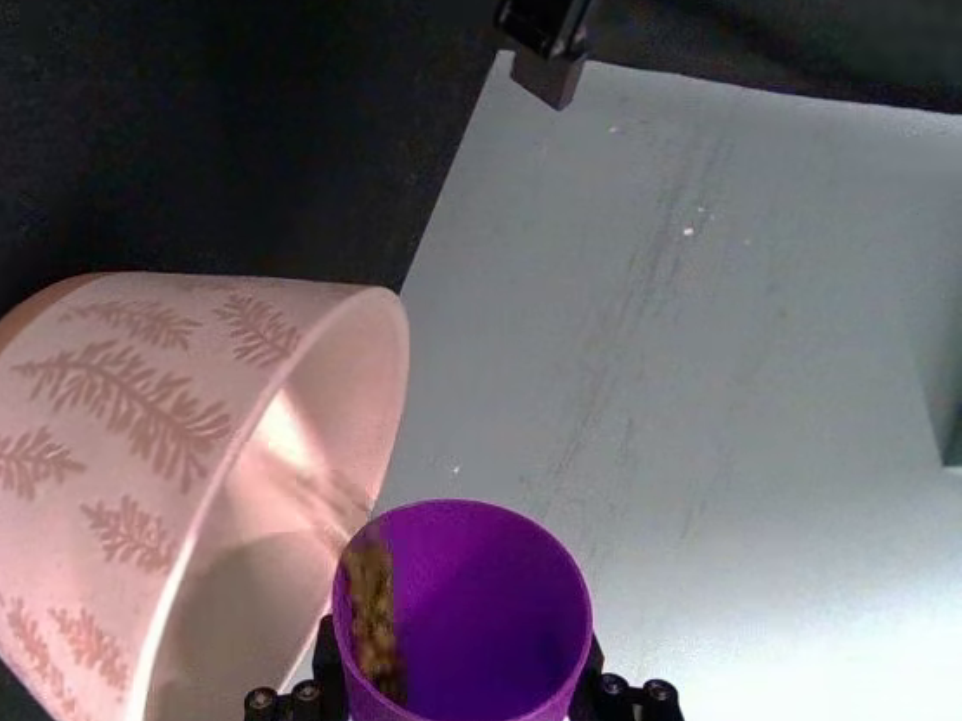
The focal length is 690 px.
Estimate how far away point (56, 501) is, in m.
0.13
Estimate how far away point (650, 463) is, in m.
0.69
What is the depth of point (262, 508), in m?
0.24
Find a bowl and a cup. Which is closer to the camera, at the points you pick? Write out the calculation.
Bowl: pixel (97, 441), depth ≈ 13.0 cm
Cup: pixel (463, 617), depth ≈ 16.5 cm
Comparison: 13.0 < 16.5
Closer: bowl
